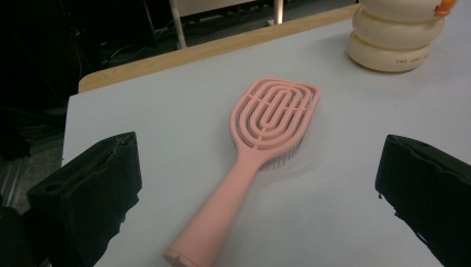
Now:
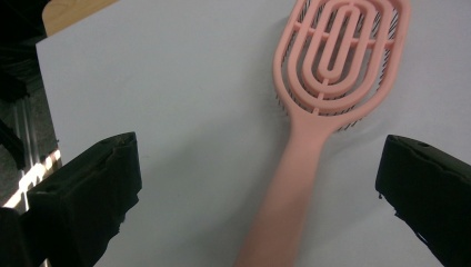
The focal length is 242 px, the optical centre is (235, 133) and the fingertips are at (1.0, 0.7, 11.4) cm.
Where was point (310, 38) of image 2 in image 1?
[257, 104]
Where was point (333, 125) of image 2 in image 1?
[266, 155]
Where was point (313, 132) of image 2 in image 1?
[251, 160]
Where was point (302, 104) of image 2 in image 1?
[246, 142]
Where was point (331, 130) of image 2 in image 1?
[264, 159]
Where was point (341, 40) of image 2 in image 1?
[277, 107]
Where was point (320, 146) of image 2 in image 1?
[255, 168]
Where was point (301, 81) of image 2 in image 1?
[248, 129]
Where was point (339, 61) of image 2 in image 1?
[273, 118]
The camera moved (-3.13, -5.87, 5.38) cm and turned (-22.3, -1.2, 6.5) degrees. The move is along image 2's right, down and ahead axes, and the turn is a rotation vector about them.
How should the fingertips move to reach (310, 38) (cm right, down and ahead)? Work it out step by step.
Match in image 1: (257, 104)
Lens distortion: small
Without the rotation = (257, 104) rotated by (22.3, 1.2, -6.5) degrees = (256, -5)
Disparity in x = 256 - 310 = -54 px
Pixels from centre = 256 - 235 = 21 px
Depth = (focal length × move right - pixels from centre × move ahead) / disparity = (242 × (-3.13) - 21 × 5.38) / (-54) = (-757.46 - 112.98) / (-54) = -870.44 / (-54) = 16.1 cm
Right of the camera = (x - centre x) × depth / focal length = (310 - 235) × 16.1 / 242 = 5.0 cm
Down from the camera = (y - centre y) × depth / focal length = (38 - 133) × 16.1 / 242 = -6.3 cm
From the fingertips = (right, down, depth) - fingertips = (5.0, -6.3, 16.1) - (1.0, 0.7, 11.4) = (4.0, -7.0, 4.7) cm
Between the fingers? no
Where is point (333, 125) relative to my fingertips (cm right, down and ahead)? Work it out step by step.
Match in image 1: (266, 155)
Lens distortion: small
Without the rotation = (266, 155) rotated by (22.3, 1.2, -6.5) degrees = (270, 54)
Disparity in y = 54 - 125 = -71 px
Pixels from centre = 54 - 133 = -79 px
Depth = (focal length × move down - pixels from centre × move ahead) / disparity = (242 × (-5.87) - (-79) × 5.38) / (-71) = (-1420.54 - (-425.02)) / (-71) = -995.52 / (-71) = 14.0 cm
Right of the camera = (x - centre x) × depth / focal length = (333 - 235) × 14.0 / 242 = 5.7 cm
Down from the camera = (y - centre y) × depth / focal length = (125 - 133) × 14.0 / 242 = -0.5 cm
From the fingertips = (right, down, depth) - fingertips = (5.7, -0.5, 14.0) - (1.0, 0.7, 11.4) = (4.7, -1.2, 2.6) cm
Between the fingers? no
